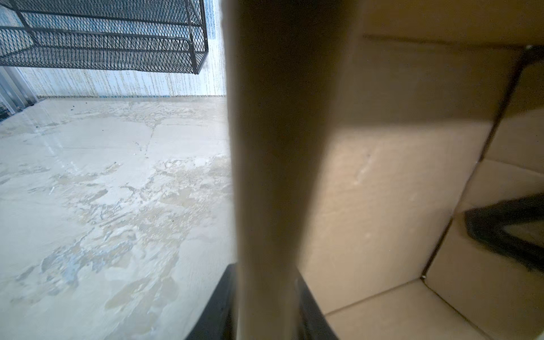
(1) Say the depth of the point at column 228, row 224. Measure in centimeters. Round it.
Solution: 19 centimeters.
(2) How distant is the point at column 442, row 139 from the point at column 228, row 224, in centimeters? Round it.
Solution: 17 centimeters.
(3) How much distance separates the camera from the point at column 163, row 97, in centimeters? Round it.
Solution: 42 centimeters.
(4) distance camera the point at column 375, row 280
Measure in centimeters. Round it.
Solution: 13 centimeters.
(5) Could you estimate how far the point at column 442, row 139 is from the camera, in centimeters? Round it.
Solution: 10 centimeters.
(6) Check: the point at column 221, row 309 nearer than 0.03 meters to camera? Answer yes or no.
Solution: No.
